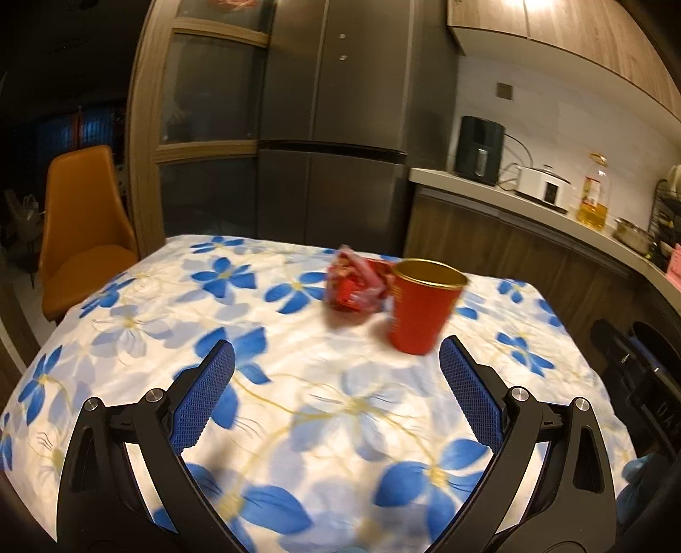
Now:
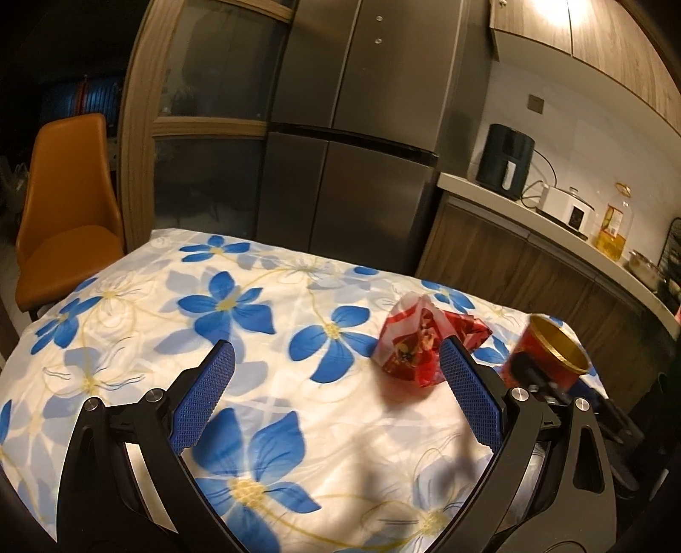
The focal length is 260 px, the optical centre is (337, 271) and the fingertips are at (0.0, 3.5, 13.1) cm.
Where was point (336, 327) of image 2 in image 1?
[300, 284]
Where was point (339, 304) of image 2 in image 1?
[304, 271]
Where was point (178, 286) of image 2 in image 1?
[191, 267]
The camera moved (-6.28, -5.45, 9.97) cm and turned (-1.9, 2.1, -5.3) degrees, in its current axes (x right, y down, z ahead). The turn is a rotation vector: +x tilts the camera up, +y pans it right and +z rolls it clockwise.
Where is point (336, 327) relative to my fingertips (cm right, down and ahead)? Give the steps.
In image 1: (300, 284)
Lens distortion: small
With the camera's turn undone = (300, 284) rotated by (1.9, -2.1, 5.3) degrees = (290, 271)
Parallax in y = 271 − 327 = -56 px
Pixels from centre = 271 − 271 = 0 px
Depth = (focal length × move down − pixels from centre × move ahead) ÷ parallax = (260 × (-5.45) − 0 × 9.97) ÷ (-56) = (-1417 − 0) ÷ (-56) = -1417 ÷ (-56) = 25.3 cm
Right of the camera = (x − centre x) × depth ÷ focal length = (336 − 337) × 25.3 ÷ 260 = -0.1 cm
Down from the camera = (y − centre y) × depth ÷ focal length = (327 − 271) × 25.3 ÷ 260 = 5.4 cm
From the fingertips = (right, down, depth) − fingertips = (-0.1, 5.4, 25.3) − (0.0, 3.5, 13.1) = (-0.1, 1.9, 12.2) cm
Between the fingers? no
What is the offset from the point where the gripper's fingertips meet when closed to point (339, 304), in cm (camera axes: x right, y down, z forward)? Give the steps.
In image 1: (304, 271)
Lens distortion: small
With the camera's turn undone = (304, 271) rotated by (1.9, -2.1, 5.3) degrees = (295, 259)
Parallax in y = 259 − 304 = -45 px
Pixels from centre = 259 − 271 = -12 px
Depth = (focal length × move down − pixels from centre × move ahead) ÷ parallax = (260 × (-5.45) − (-12) × 9.97) ÷ (-45) = (-1417 − (-119.64)) ÷ (-45) = -1297.36 ÷ (-45) = 28.8 cm
Right of the camera = (x − centre x) × depth ÷ focal length = (339 − 337) × 28.8 ÷ 260 = 0.2 cm
Down from the camera = (y − centre y) × depth ÷ focal length = (304 − 271) × 28.8 ÷ 260 = 3.7 cm
From the fingertips = (right, down, depth) − fingertips = (0.2, 3.7, 28.8) − (0.0, 3.5, 13.1) = (0.2, 0.2, 15.7) cm
Between the fingers? no
